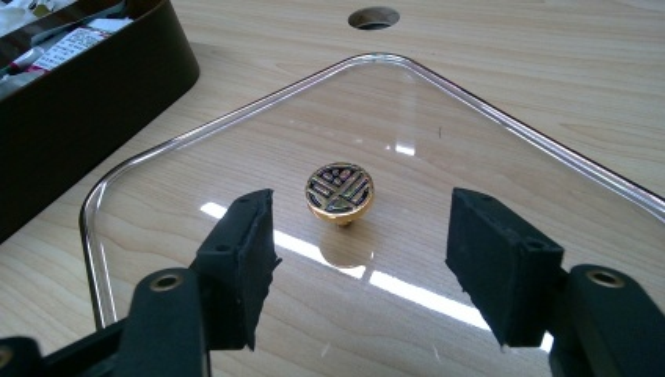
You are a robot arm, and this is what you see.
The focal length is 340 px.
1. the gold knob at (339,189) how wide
The gold knob at (339,189): about 3.4 centimetres.
